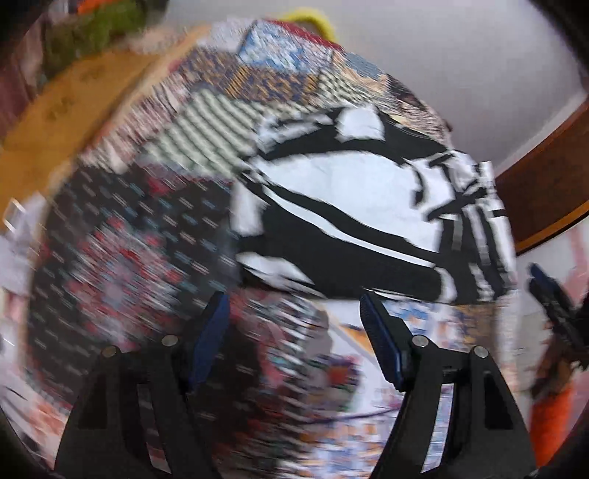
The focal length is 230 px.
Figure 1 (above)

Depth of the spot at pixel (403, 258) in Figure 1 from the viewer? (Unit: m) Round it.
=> 0.20 m
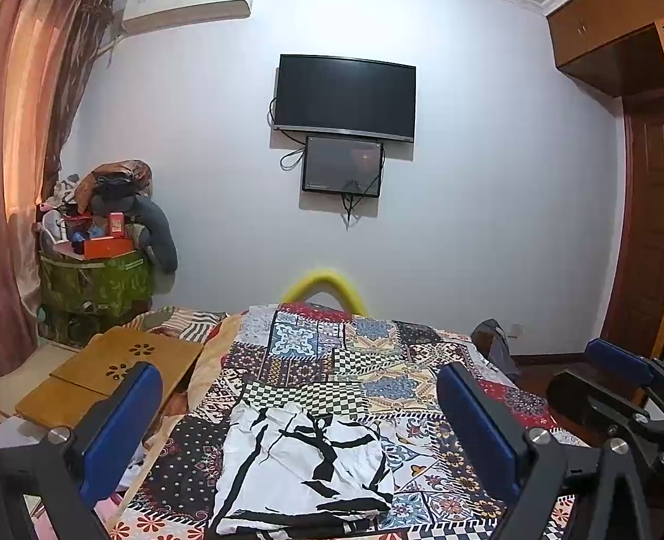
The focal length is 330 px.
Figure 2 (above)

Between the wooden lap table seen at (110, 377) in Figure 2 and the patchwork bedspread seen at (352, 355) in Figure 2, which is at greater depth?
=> the patchwork bedspread
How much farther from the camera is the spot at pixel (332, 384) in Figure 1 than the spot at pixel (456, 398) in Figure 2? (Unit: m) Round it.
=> 0.02 m
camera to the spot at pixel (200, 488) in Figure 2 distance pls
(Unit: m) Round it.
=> 0.36 m
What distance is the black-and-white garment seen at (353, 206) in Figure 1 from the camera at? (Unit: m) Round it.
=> 0.21 m
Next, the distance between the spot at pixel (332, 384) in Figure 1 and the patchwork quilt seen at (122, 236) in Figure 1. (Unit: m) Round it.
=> 0.20 m
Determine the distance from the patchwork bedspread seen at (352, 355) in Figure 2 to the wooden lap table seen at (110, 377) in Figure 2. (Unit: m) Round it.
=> 0.64 m
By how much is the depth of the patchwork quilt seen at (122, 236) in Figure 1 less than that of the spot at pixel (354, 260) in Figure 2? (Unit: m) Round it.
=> 1.64 m
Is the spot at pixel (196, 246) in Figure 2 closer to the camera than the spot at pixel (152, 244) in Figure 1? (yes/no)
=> no
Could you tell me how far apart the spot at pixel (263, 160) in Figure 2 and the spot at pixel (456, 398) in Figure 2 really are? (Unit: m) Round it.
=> 1.73 m
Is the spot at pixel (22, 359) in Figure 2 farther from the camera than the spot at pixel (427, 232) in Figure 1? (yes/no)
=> yes
